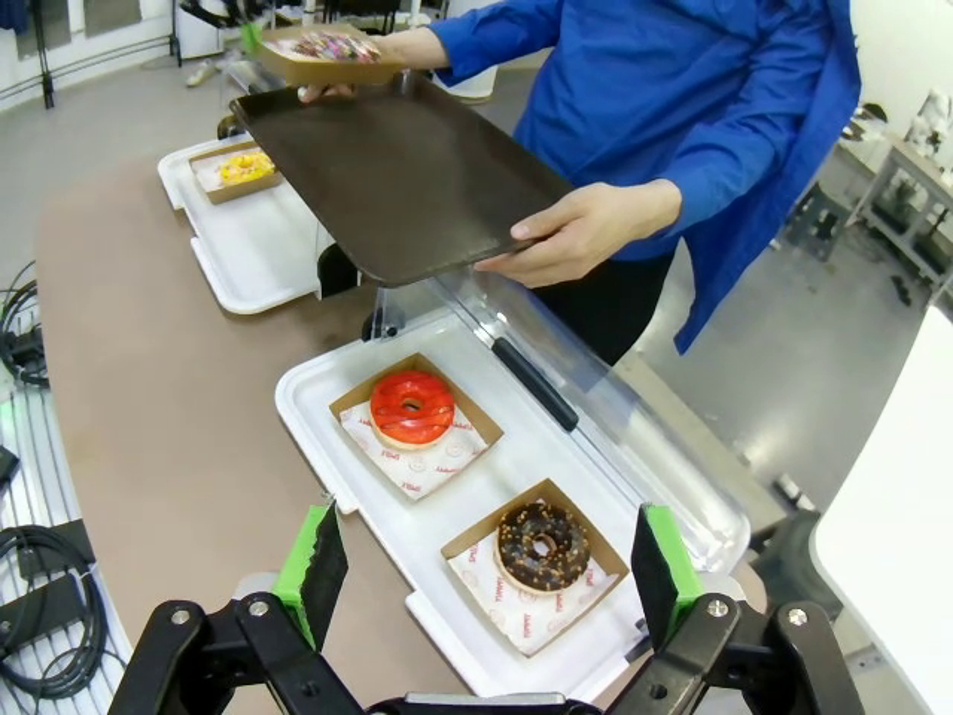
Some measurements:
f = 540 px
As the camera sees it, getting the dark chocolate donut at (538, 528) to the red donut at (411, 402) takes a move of 129 mm to the left, 118 mm up and 63 mm forward.
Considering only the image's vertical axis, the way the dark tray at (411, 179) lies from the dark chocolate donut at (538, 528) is up.
